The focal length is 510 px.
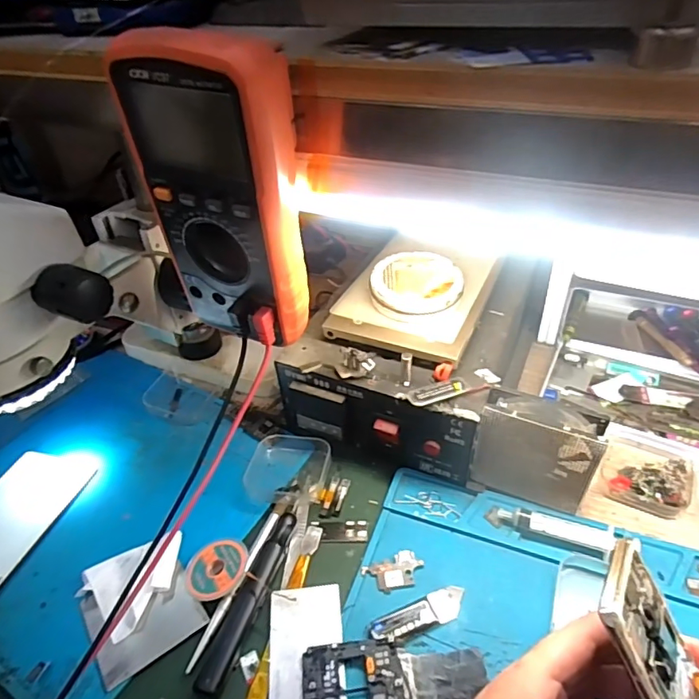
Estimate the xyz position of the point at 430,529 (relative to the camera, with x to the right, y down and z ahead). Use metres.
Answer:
(0.060, 0.133, 0.374)

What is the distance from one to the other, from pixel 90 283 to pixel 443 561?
0.966 feet

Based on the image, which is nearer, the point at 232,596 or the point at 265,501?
the point at 232,596

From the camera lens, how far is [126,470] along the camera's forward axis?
0.43 metres

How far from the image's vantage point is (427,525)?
37.6 centimetres

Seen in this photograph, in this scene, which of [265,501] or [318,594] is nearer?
[318,594]

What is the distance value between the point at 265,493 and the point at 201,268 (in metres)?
0.19

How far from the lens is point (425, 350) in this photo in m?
0.38

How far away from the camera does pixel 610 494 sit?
39.3 cm

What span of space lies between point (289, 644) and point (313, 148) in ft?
0.99

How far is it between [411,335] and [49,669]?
324 mm

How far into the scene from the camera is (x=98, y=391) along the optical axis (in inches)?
19.76

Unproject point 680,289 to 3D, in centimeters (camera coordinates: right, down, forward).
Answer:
(29.9, -5.4, 45.9)

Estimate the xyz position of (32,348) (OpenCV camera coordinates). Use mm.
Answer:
(-195, -1, 312)

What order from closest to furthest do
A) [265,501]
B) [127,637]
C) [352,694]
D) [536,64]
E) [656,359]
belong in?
[536,64] < [352,694] < [127,637] < [265,501] < [656,359]

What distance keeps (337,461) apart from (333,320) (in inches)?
4.69

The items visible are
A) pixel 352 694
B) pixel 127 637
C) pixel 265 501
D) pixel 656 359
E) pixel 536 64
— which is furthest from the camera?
pixel 656 359

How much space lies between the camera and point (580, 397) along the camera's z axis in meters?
0.47

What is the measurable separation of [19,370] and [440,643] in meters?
0.31

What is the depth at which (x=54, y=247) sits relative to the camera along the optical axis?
29.9cm

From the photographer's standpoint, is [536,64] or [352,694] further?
[352,694]

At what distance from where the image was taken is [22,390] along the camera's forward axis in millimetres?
323

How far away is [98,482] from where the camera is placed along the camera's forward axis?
42.3 centimetres
